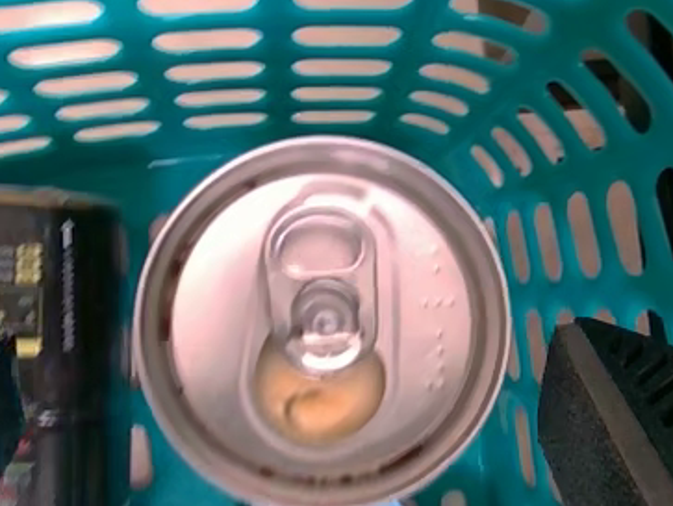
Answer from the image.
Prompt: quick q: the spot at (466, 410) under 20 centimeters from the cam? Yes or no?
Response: Yes.

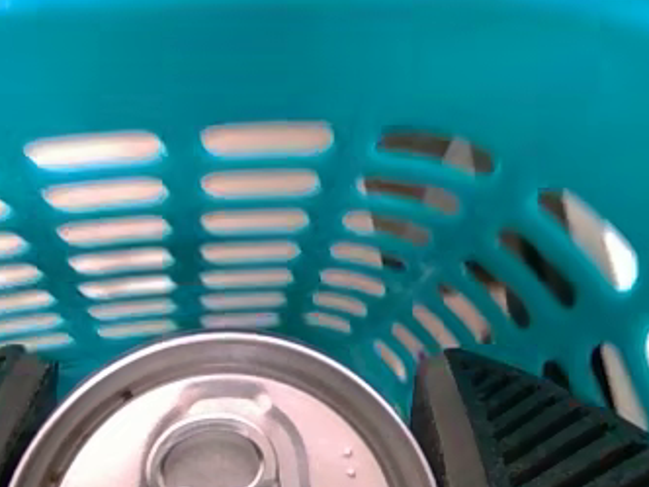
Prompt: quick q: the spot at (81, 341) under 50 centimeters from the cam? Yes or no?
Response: Yes.

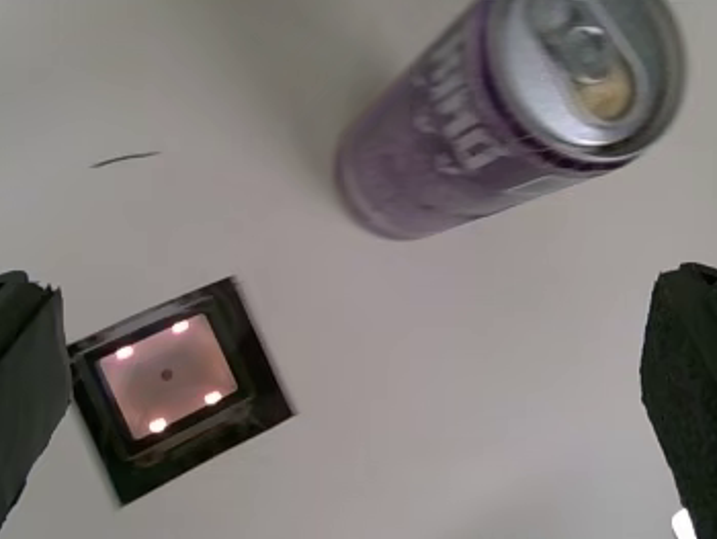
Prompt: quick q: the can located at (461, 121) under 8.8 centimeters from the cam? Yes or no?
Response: No.

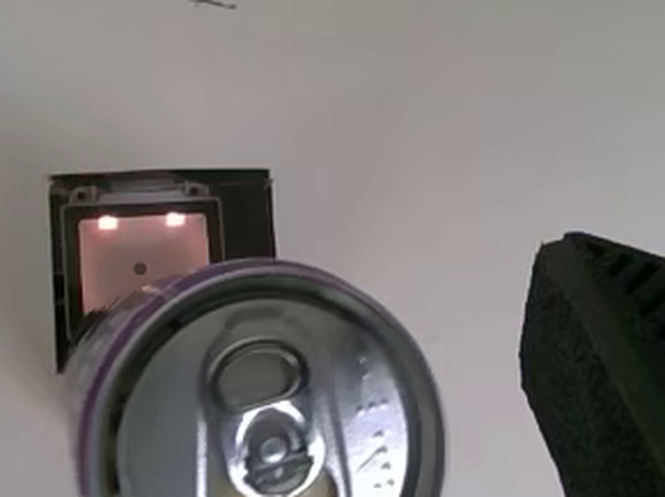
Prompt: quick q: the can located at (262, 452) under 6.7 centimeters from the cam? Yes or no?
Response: No.

